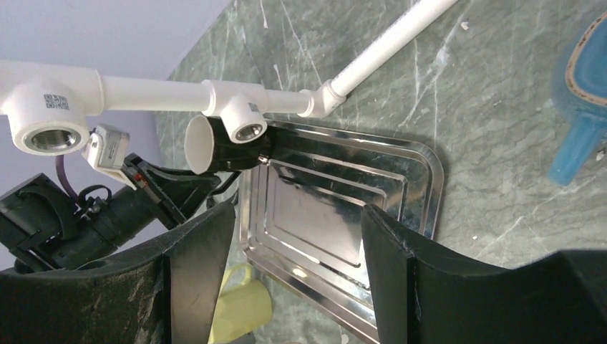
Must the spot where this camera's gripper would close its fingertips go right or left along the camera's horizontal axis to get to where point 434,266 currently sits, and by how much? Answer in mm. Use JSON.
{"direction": "right", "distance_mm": 35}

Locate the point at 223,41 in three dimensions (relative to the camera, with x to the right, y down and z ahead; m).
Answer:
(-0.159, -0.240, 0.576)

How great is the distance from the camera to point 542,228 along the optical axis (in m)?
0.264

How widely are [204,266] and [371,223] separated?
64 mm

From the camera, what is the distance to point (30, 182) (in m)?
0.323

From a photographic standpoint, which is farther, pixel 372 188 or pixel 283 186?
pixel 283 186

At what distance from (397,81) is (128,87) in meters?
0.262

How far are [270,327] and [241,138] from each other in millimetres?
394

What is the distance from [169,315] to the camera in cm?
8.2

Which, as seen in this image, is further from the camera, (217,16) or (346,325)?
(217,16)

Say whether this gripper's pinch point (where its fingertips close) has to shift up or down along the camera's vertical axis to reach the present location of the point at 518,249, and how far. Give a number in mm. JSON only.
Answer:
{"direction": "down", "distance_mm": 53}

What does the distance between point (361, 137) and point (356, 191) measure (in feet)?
0.228

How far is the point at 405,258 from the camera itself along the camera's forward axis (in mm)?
82

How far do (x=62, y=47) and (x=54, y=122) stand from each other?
0.544 m

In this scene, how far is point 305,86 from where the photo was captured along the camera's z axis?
1.446ft

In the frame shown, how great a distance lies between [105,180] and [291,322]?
0.567 meters

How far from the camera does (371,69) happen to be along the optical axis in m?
0.347

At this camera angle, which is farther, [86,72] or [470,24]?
[470,24]

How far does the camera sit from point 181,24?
589mm

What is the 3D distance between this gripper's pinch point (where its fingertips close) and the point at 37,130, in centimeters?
16.6

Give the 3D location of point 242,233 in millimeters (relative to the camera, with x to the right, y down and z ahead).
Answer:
(-123, 117, 573)

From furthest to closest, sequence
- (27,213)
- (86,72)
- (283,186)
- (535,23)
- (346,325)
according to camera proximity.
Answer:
(283,186) > (346,325) > (27,213) > (535,23) > (86,72)

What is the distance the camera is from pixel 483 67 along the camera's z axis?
28.5cm

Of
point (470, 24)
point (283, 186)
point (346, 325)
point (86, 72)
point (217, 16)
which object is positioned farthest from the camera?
point (217, 16)

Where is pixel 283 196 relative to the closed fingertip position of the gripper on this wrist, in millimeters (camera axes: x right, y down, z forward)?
(-36, 22, 344)

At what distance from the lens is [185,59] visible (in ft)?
2.260

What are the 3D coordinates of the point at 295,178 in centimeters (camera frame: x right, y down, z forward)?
(-2.0, 1.1, 46.8)
